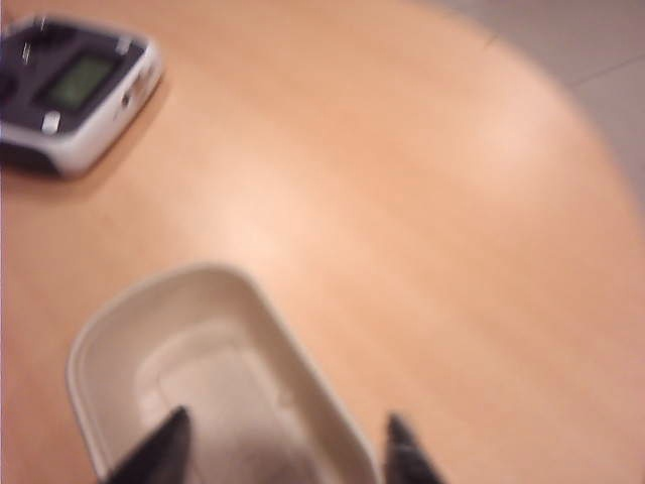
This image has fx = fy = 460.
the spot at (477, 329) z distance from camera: 30.0 cm
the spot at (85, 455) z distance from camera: 26.6 cm
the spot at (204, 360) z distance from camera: 29.5 cm
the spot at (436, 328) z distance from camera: 30.1 cm
